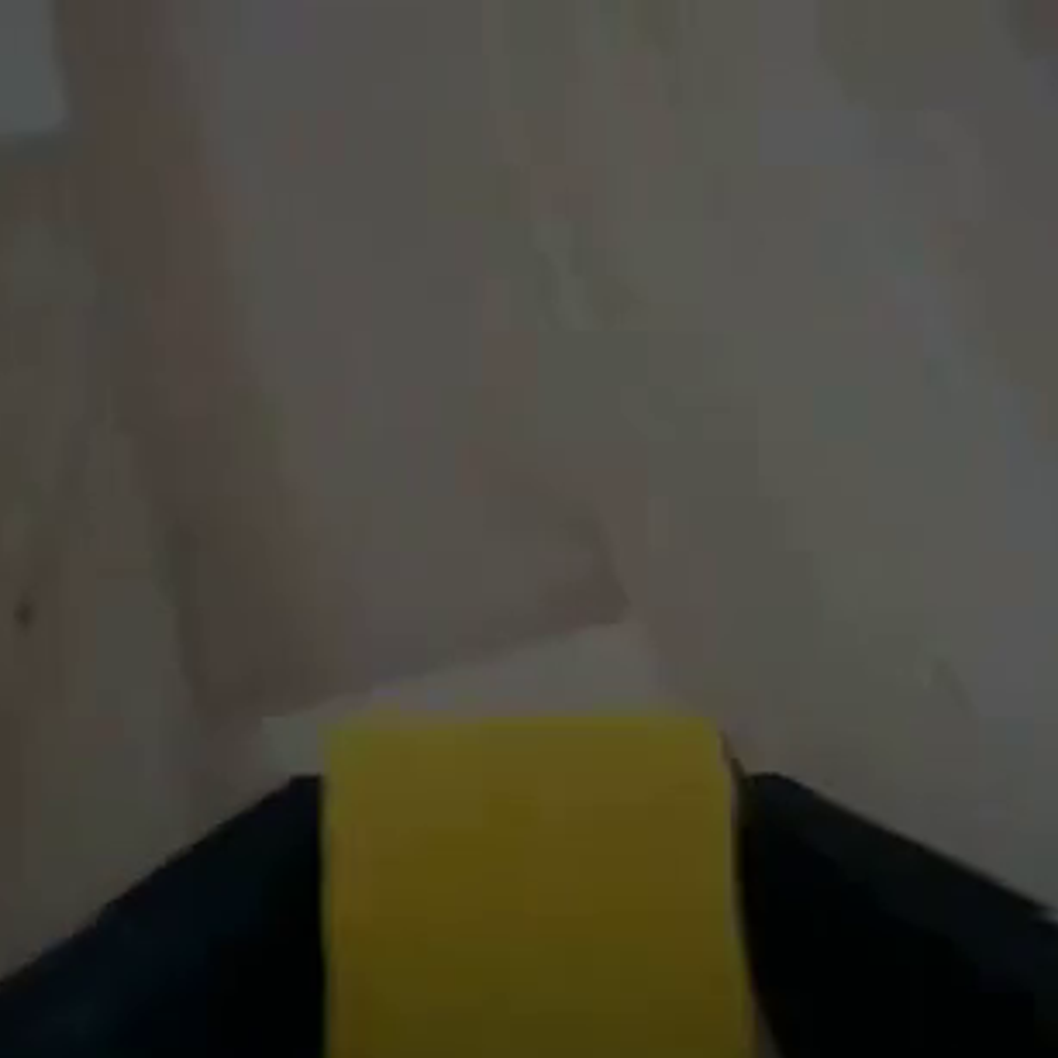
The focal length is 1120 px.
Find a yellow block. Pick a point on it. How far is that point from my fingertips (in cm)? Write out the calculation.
Where the fingertips would meet: pixel (545, 814), depth ≈ 10.9 cm
Yellow block: pixel (539, 977), depth ≈ 7.7 cm
Ahead = object depth - fingertip depth = 7.7 - 10.9 = -3.2 cm
Right of the fingertips ≈ -0.4 cm
Down from the fingertips ≈ 0.6 cm
Total distance = √(ahead² + right² + down²) = √((-3.2)² + (-0.4)² + 0.6²) = 3.3 cm
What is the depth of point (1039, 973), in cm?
6.6
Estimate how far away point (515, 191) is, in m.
0.132
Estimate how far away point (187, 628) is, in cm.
11.6
